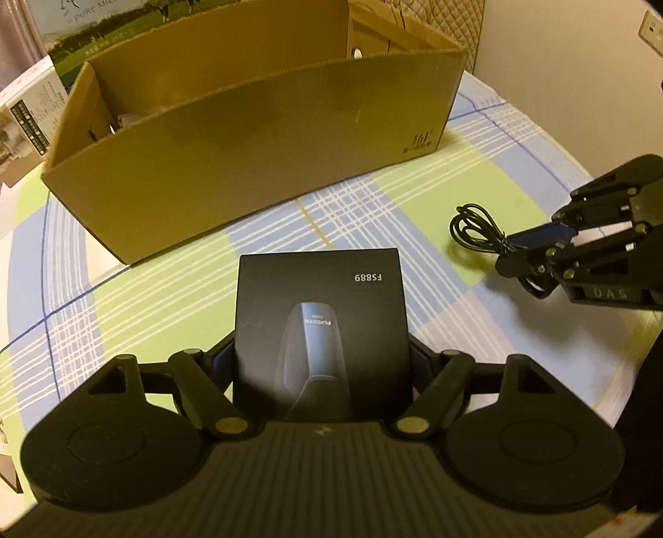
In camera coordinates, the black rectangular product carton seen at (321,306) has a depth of 5.3 inches.
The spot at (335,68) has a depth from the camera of 6.7 inches.
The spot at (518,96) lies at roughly 28.5 inches from the camera.
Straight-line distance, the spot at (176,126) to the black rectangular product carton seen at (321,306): 5.3 inches.
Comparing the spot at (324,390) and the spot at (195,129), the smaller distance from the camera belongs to the spot at (324,390).
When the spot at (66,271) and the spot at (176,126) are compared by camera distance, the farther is the spot at (66,271).
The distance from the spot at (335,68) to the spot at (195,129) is 3.8 inches.
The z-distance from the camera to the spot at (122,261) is 9.2 inches.
